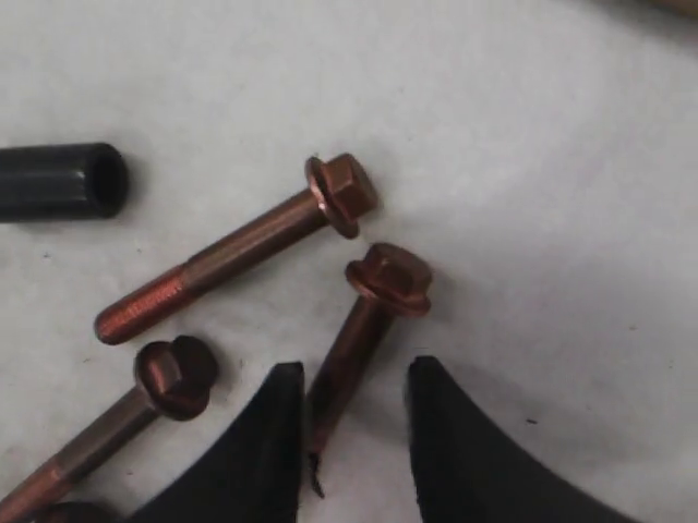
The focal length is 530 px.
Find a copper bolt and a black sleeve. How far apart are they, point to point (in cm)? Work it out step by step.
Copper bolt: at (389, 279), depth ≈ 11.3 cm
Black sleeve: at (60, 180), depth ≈ 11.0 cm
Offset in the image plane ≈ 7.1 cm
Depth offset = 11.3 − 11.0 = 0.3 cm
Distance = √(offset in the image plane² + depth offset²) = √(7.1² + 0.3²) = 7.1 cm
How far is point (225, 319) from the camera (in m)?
0.13
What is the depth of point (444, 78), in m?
0.11
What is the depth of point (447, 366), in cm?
12.4
